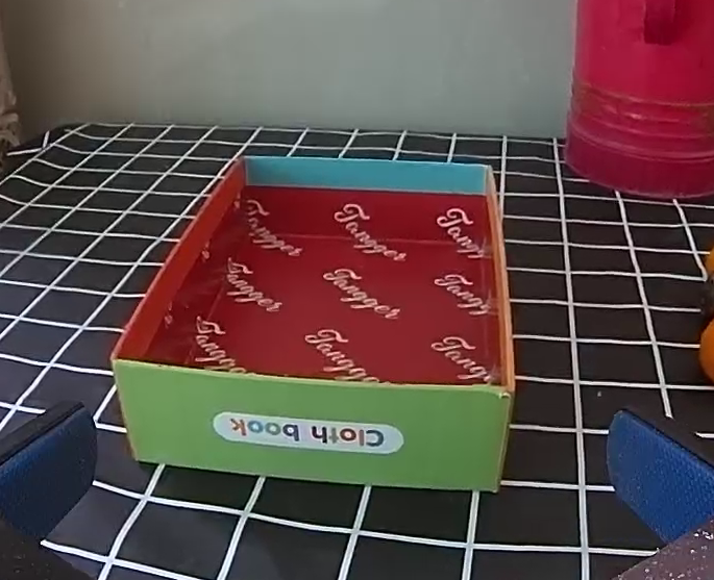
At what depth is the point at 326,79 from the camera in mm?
722

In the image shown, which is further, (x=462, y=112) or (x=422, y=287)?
(x=462, y=112)

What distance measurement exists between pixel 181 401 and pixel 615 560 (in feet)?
0.604

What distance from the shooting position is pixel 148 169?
63.9 centimetres

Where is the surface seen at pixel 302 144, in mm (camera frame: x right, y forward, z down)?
(-48, 686, -130)

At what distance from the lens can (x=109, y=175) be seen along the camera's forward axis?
634 millimetres

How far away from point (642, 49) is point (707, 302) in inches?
8.46

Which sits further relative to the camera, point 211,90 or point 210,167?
point 211,90

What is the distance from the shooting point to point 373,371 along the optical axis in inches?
15.51

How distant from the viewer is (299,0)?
0.690 meters

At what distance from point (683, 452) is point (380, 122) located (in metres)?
0.651

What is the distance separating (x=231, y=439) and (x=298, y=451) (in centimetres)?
2.8

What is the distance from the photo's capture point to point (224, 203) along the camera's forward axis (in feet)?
1.527

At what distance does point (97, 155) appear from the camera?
674 mm

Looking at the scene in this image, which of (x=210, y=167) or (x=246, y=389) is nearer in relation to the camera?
(x=246, y=389)

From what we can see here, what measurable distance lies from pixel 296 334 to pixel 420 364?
0.071 metres

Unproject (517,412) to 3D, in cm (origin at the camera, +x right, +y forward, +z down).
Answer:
(7.6, 36.4, 5.9)

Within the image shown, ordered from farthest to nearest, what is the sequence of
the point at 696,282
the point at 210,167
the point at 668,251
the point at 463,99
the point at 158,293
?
the point at 463,99 > the point at 210,167 > the point at 668,251 > the point at 696,282 > the point at 158,293

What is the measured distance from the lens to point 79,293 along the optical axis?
0.465 m

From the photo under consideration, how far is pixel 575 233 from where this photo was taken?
522 millimetres

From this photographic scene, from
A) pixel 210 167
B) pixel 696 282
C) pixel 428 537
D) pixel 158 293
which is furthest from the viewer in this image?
pixel 210 167

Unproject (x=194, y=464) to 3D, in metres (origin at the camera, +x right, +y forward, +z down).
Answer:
(-0.070, 0.329, 0.077)

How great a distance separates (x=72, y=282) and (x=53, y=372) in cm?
9.7
